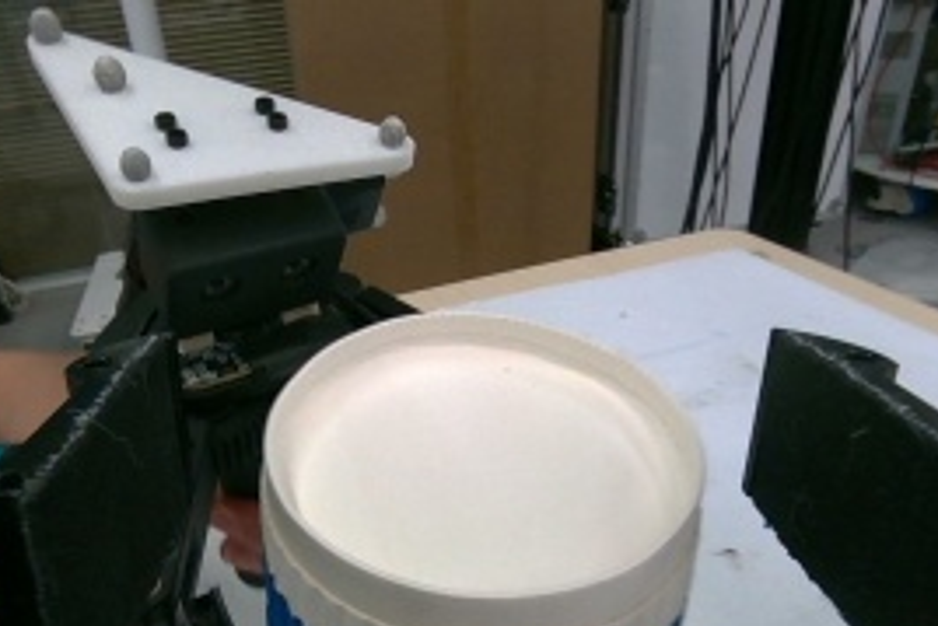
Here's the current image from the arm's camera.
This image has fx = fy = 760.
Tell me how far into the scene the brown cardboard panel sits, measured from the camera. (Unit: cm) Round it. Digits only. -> 183
